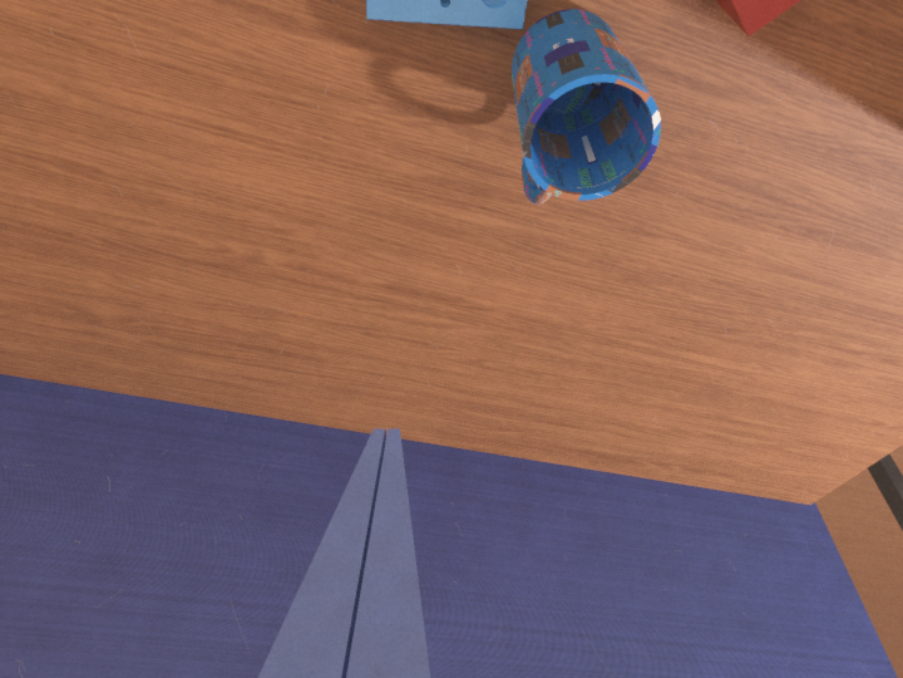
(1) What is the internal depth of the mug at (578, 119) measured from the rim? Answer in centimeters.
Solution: 10.3 centimetres
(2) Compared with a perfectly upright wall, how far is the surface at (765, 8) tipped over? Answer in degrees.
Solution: 90 deg
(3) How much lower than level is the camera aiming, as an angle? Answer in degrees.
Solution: 43 deg
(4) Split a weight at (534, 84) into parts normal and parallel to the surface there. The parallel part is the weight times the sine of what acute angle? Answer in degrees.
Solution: 89 deg
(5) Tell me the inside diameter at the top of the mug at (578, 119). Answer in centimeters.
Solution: 7.1 centimetres
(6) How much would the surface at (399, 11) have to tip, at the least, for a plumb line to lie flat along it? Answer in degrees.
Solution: 90 deg
